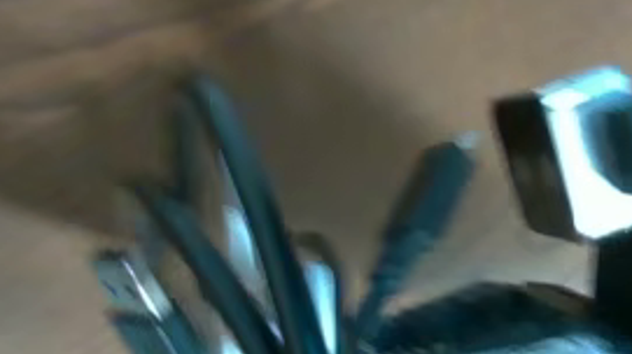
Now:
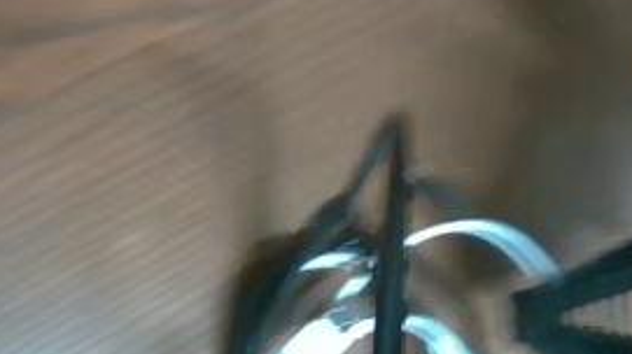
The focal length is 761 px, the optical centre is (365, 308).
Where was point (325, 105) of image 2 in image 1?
out of view
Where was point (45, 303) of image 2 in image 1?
out of view
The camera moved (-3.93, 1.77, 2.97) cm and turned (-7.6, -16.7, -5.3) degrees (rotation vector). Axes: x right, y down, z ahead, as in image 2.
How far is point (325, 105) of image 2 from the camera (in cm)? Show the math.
Same point in image 1: out of view, so can't triangulate
Depth ≈ 27.8 cm
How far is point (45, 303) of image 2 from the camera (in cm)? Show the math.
Same point in image 1: out of view, so can't triangulate
Depth ≈ 24.2 cm
